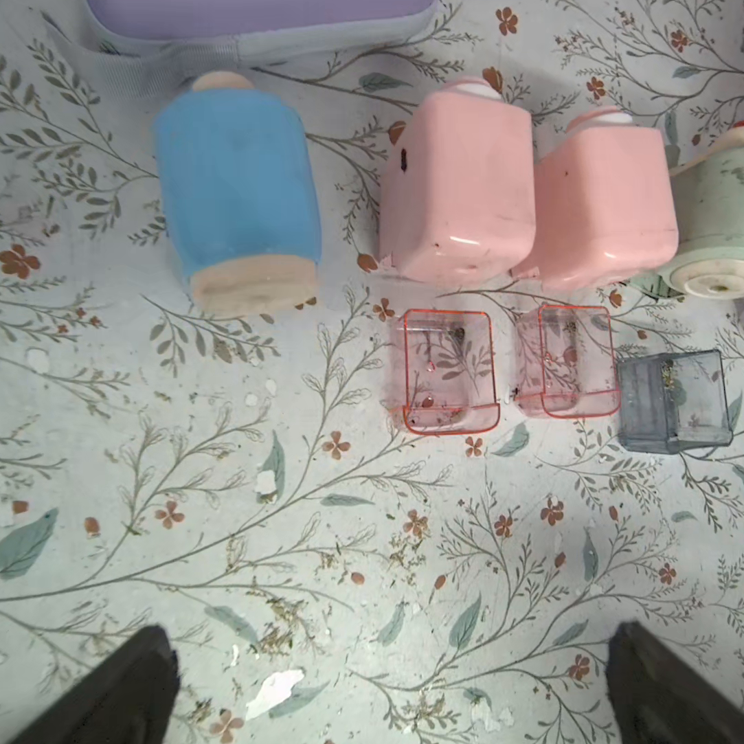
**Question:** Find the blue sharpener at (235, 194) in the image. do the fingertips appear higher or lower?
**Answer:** Lower.

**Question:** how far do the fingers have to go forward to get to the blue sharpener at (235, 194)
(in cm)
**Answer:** Roughly 10.6 cm.

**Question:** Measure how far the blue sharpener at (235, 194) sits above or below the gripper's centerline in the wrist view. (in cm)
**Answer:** 7.2 cm up.

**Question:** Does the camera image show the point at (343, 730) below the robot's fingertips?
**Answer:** Yes.

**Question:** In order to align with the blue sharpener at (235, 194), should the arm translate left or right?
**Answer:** Left.

